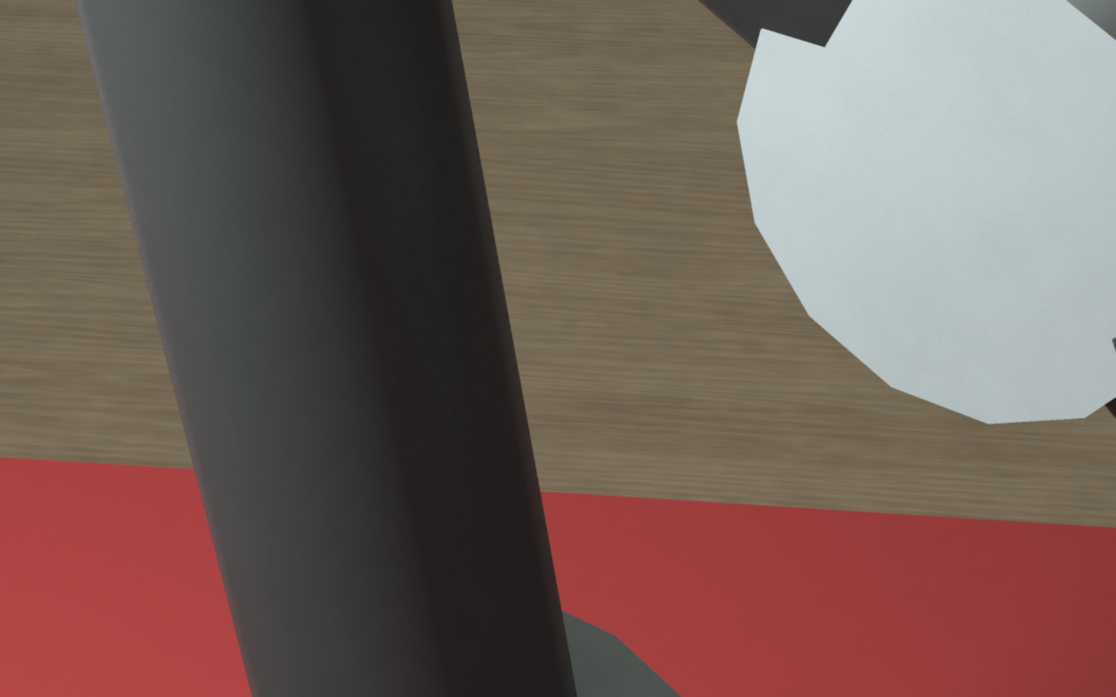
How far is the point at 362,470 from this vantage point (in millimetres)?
578

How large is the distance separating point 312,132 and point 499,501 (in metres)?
0.112

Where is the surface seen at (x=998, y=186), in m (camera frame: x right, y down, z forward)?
(0.090, -0.033, 0.507)

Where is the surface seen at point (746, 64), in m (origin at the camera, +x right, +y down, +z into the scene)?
(0.224, -0.337, 2.937)

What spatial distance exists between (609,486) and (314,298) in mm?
1698

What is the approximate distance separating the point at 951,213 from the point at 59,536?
62.2 centimetres

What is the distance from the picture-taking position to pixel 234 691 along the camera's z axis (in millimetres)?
971

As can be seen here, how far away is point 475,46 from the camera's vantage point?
2.981 metres

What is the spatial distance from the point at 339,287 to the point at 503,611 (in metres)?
0.102

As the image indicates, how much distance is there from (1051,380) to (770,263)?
6.718ft

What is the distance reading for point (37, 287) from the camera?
2.539 m

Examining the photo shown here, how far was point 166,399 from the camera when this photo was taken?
2.369 m

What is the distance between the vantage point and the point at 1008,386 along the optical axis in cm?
52.9

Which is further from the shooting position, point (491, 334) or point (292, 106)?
point (491, 334)

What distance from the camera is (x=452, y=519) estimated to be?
59.3 cm

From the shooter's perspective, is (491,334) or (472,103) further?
(472,103)

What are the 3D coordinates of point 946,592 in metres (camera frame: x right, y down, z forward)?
(0.159, 0.100, 1.018)

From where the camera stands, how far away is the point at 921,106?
0.510 metres

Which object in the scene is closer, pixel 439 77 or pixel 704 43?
pixel 439 77

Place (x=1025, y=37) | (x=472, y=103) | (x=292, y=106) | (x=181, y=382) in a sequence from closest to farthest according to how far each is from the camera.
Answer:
(x=1025, y=37), (x=292, y=106), (x=181, y=382), (x=472, y=103)

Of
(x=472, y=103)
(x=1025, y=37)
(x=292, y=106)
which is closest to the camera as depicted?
(x=1025, y=37)

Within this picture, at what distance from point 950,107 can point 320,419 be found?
0.164 meters

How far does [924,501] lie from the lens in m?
2.224
